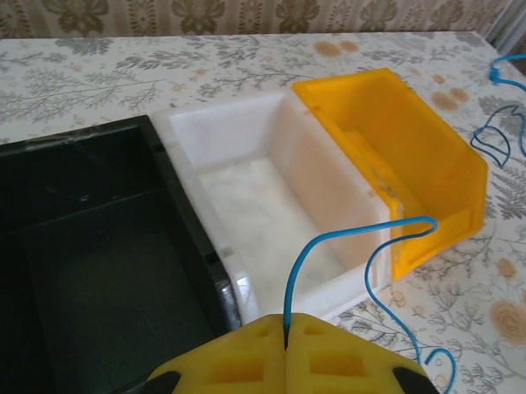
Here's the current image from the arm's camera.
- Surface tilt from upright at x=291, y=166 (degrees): 1
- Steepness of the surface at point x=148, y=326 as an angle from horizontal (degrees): 0
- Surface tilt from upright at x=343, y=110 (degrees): 0
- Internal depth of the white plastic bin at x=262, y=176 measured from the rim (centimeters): 7.8
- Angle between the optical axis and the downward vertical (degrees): 36
